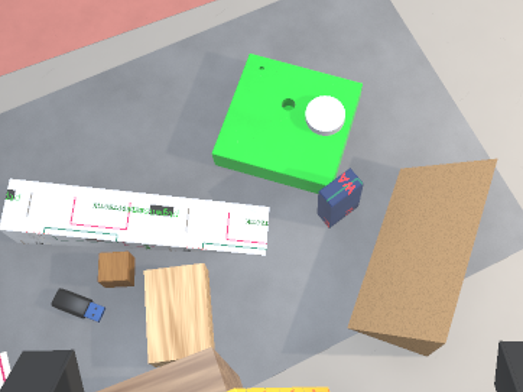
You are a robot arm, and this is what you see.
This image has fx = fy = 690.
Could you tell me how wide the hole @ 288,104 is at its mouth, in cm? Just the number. 1.1
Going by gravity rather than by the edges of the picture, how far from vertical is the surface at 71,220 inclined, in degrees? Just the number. 79
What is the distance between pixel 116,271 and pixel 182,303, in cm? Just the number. 5.8
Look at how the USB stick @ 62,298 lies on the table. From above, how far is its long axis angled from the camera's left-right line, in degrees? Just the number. 22
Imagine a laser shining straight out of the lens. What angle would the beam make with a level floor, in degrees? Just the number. 70
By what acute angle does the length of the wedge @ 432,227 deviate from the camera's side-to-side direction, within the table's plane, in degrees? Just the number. 69
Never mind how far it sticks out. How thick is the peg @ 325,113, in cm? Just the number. 3.3
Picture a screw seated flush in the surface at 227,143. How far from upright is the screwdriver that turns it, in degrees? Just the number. 0
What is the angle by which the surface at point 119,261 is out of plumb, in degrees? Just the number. 90
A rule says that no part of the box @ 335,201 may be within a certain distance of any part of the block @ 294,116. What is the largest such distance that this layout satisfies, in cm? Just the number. 0.5
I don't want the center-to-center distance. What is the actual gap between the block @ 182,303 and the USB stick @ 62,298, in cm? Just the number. 3.5
